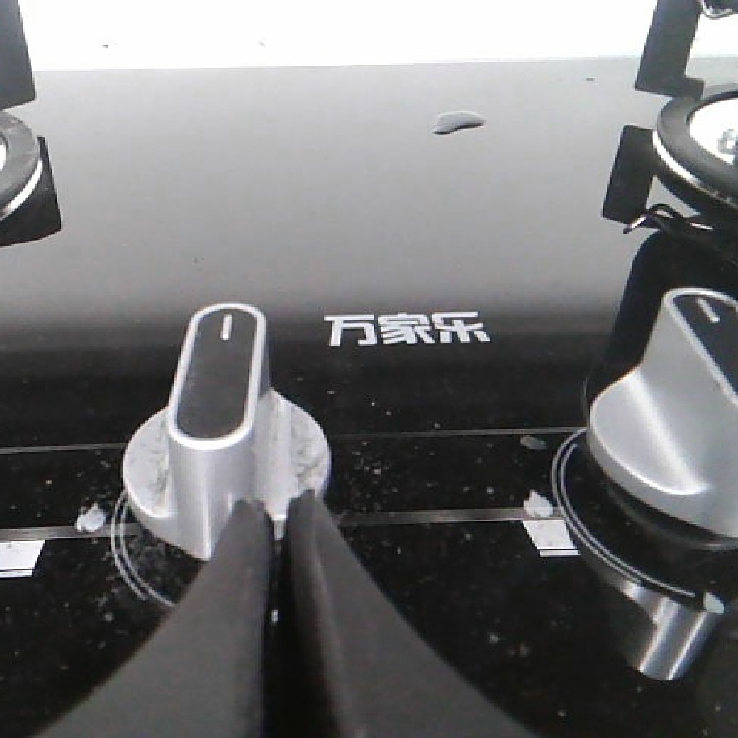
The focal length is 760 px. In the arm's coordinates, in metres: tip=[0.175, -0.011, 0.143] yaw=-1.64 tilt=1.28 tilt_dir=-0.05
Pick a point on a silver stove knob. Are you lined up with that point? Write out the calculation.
Silver stove knob: at (222, 425)
Going straight down, the gripper lands at: (281, 678)
Gap right in the picture ≈ -0.009 m
Gap up in the picture ≈ 0.022 m
Picture right, in the arm's axes = (cos(yaw), sin(yaw)) = (cos(-1.64), sin(-1.64)) = (-0.069, -0.998)
Picture up, in the arm's axes = (-sin(yaw), cos(yaw)) = (0.998, -0.069)
Move = gap right × picture right + gap up × picture up = -0.009 × (-0.069, -0.998) + 0.022 × (0.998, -0.069) = (0.023, 0.007) m
Goal = tip + move = (0.175, -0.011) + (0.023, 0.007) = (0.198, -0.004) m
Distance to move = √(0.023² + 0.007²) = 0.024 m
Lined up (within 0.02 m)? 0.024 ≥ 0.02, so no
